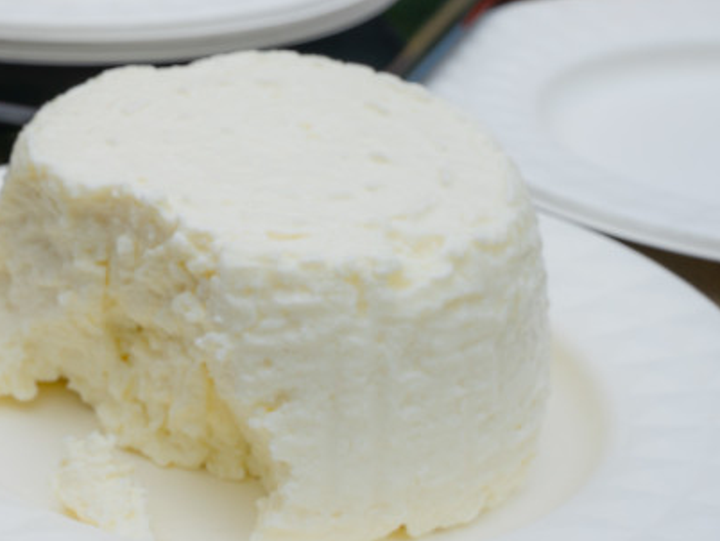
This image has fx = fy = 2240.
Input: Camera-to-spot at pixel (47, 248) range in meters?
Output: 0.558 m
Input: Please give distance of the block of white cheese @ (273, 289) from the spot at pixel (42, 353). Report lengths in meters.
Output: 0.072 m
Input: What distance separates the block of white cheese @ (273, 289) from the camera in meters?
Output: 0.519 m
